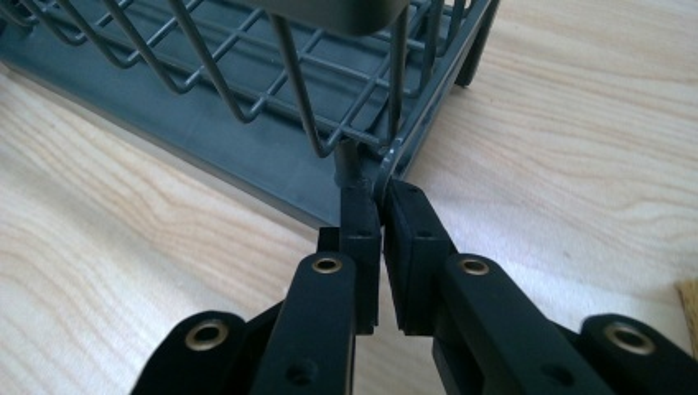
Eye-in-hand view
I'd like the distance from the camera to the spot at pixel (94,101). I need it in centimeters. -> It's about 16.5 cm away.
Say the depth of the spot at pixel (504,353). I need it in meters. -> The spot at pixel (504,353) sits about 0.050 m away.
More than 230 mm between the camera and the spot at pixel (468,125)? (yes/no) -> no
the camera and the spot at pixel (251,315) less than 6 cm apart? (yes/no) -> no
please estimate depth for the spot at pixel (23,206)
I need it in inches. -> Around 6.0 in.
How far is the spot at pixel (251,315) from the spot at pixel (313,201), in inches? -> approx 1.8 in
